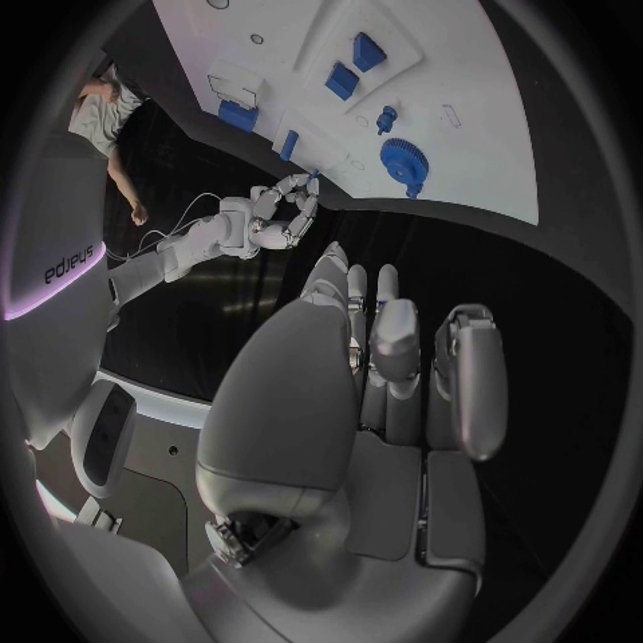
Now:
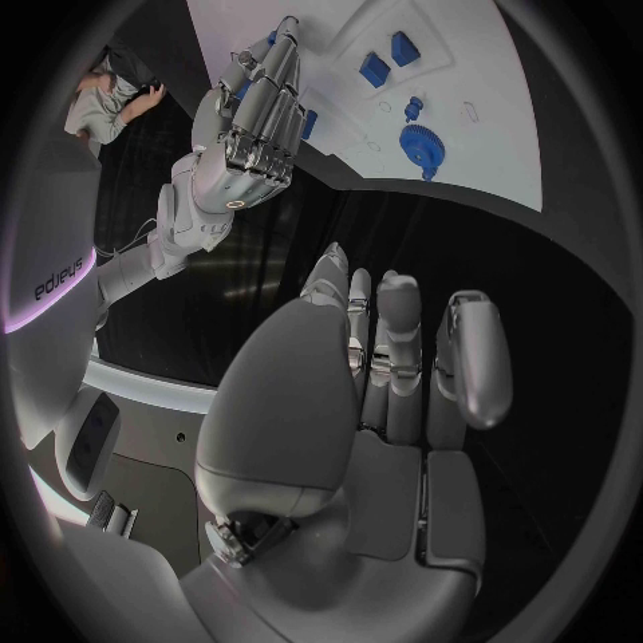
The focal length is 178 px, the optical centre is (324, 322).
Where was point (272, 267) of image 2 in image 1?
[269, 283]
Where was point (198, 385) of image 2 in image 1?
[193, 398]
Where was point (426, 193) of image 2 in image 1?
[414, 212]
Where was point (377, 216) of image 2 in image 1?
[371, 236]
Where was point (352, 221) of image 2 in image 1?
[348, 241]
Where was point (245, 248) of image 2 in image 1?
[243, 264]
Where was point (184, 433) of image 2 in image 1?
[176, 446]
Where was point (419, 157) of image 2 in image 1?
[401, 173]
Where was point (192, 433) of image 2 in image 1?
[185, 446]
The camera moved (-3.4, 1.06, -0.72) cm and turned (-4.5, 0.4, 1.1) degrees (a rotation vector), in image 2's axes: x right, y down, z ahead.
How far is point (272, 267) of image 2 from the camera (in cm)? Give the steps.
Same point in image 1: (269, 283)
Lens distortion: too large to triangulate
Estimated depth ≈ 96.2 cm
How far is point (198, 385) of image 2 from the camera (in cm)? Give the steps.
Same point in image 1: (193, 398)
Lens distortion: too large to triangulate
Estimated depth ≈ 117.6 cm
